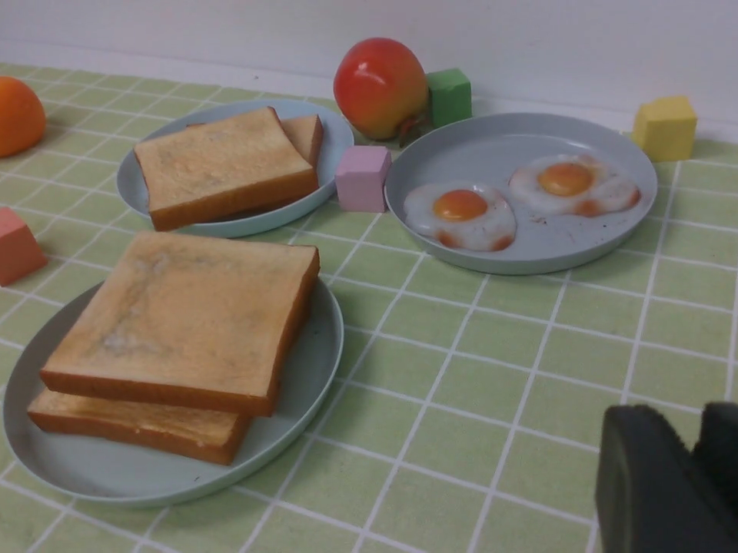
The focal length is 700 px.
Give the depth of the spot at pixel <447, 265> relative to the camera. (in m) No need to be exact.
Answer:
Its depth is about 0.46 m.
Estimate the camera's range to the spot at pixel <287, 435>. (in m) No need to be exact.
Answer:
About 0.34 m from the camera.
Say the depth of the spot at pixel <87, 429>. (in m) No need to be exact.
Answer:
0.37 m.
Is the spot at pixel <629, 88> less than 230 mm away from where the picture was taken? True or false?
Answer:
False.
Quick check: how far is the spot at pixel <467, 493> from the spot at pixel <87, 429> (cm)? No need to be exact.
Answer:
Straight line: 20 cm.
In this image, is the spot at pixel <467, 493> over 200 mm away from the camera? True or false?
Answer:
True.
